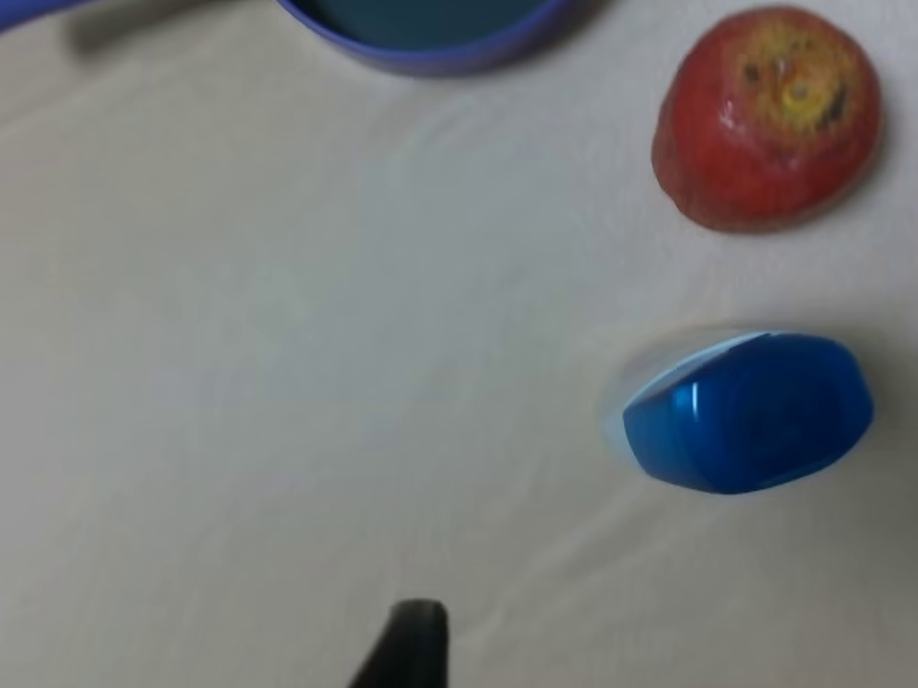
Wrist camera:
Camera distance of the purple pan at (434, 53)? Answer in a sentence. The distance between the lens and the purple pan at (434, 53) is 14.4in.
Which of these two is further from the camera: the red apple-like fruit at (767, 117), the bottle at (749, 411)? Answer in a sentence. From the camera's viewpoint, the farther of the red apple-like fruit at (767, 117) and the bottle at (749, 411) is the red apple-like fruit.
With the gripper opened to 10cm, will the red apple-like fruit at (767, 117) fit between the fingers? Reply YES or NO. YES.
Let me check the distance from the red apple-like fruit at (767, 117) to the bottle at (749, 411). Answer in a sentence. The direct distance between the red apple-like fruit at (767, 117) and the bottle at (749, 411) works out to 5.1in.
